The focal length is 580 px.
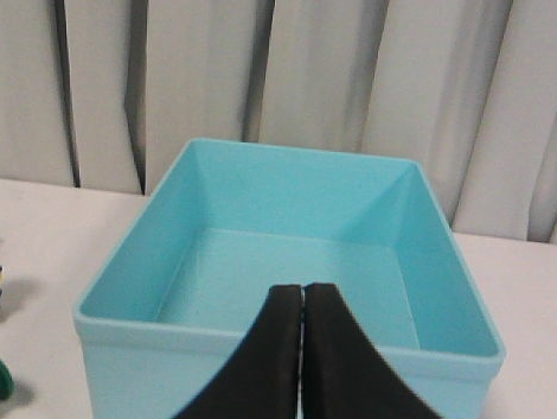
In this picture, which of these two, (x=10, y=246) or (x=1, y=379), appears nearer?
(x=1, y=379)

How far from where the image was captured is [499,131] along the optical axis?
2.009ft

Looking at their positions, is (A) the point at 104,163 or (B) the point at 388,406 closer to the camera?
(B) the point at 388,406

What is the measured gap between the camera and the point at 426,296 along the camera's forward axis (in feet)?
1.60

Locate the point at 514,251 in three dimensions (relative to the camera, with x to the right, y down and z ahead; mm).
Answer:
(265, 46, 649)

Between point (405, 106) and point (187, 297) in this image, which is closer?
point (187, 297)

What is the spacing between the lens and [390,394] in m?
0.08

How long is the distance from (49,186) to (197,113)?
0.20 meters

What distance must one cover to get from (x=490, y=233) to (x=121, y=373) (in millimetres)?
476

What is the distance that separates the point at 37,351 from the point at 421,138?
0.42 meters

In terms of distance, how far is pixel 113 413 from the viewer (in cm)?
36.8

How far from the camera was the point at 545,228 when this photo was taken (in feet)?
2.26

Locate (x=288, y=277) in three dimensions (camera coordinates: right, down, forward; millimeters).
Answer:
(10, 65, 568)

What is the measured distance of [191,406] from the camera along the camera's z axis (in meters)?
0.07

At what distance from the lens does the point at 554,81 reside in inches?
22.80

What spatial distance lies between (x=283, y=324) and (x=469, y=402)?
279 millimetres

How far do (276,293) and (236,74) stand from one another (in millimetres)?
537

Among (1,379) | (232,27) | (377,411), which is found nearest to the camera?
(377,411)

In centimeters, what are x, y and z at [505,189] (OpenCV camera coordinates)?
(25.4, -2.3, 64.6)

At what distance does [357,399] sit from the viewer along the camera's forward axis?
0.243ft

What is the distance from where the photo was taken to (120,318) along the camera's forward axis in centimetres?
40.9

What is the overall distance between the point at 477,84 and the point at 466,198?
0.426 ft

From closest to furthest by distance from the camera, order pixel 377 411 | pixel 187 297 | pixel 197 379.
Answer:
pixel 377 411 < pixel 197 379 < pixel 187 297
